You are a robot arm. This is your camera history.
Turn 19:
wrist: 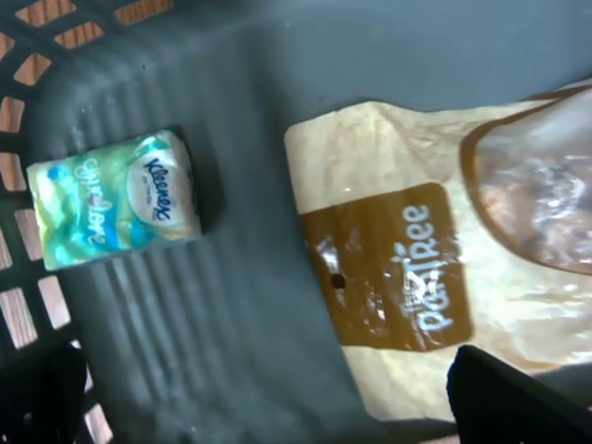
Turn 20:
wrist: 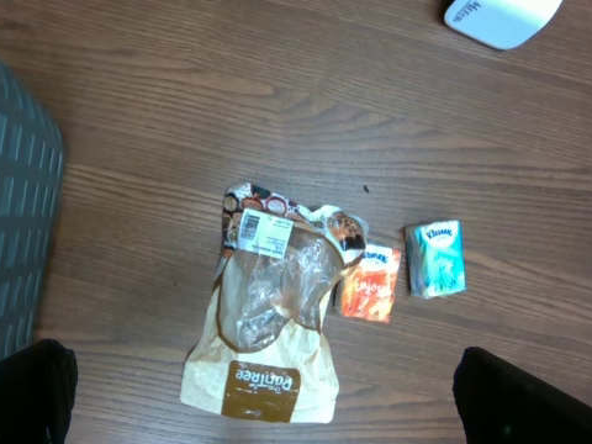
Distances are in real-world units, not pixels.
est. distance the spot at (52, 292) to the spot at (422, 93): 16.9 in
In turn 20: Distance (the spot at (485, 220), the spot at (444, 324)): 4.8 in
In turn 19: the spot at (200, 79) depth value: 8.0 in
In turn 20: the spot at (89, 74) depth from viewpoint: 14.9 in
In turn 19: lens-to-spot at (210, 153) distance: 8.1 in
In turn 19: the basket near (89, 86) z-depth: 8.0 in
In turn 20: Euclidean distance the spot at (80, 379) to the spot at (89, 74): 11.8 in
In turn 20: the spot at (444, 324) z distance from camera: 17.3 in
